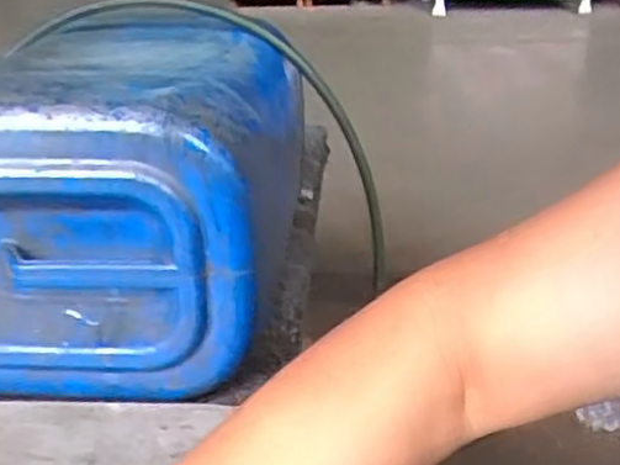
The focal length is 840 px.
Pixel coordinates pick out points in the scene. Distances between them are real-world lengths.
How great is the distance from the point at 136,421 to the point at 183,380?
4.7cm

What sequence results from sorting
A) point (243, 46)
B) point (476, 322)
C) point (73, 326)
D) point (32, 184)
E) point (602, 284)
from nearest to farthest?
point (602, 284), point (476, 322), point (32, 184), point (73, 326), point (243, 46)

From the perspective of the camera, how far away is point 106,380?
24.45 inches

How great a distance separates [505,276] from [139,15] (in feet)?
2.047

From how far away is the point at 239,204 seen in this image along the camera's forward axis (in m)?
0.576

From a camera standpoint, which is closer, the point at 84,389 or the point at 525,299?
the point at 525,299

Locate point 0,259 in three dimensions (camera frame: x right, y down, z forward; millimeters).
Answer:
(-237, 21, 624)

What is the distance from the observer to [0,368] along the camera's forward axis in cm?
62.0

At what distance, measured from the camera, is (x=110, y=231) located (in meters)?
0.610

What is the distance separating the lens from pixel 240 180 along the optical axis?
57.3cm

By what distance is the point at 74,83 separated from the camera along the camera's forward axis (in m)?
0.605

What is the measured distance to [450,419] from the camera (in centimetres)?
35.7

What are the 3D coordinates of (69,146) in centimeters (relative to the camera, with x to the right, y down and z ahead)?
(-16.1, -5.8, 55.4)

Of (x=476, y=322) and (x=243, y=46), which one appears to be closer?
(x=476, y=322)

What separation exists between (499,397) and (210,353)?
0.307m

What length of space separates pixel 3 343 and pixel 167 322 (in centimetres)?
12.7

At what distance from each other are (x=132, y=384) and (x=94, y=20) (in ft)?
1.313

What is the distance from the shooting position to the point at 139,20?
84.7 centimetres

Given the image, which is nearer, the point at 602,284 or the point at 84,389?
the point at 602,284

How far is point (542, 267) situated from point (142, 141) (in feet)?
1.023

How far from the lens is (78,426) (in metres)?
0.585

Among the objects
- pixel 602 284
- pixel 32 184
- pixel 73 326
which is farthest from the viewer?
pixel 73 326

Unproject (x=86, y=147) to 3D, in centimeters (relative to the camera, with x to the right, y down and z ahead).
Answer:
(-15.0, -5.7, 55.4)
